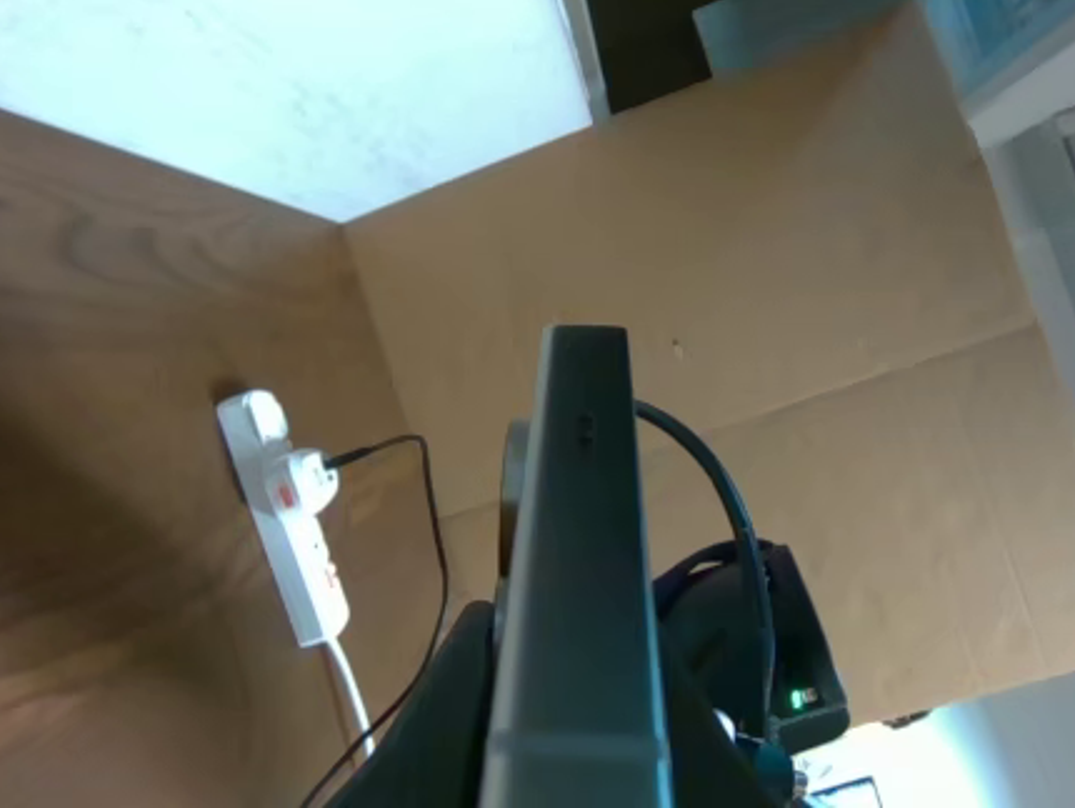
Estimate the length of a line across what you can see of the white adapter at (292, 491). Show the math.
Real span ~ 20.6 cm
Edge pixels: (255, 391), (344, 628)
Apparent span = sqrt((344 - 255)**2 + (628 - 391)**2) = 253 px
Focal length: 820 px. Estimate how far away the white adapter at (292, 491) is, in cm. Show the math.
Distance = focal length * real span / apparent span = 820 * 20.6 / 253 = 66.8 cm
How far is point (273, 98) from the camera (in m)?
0.636
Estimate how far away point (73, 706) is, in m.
0.412
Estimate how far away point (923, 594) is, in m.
0.973
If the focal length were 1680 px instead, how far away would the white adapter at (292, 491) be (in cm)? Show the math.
Distance = focal length * real span / apparent span = 1680 * 20.6 / 253 = 136.8 cm
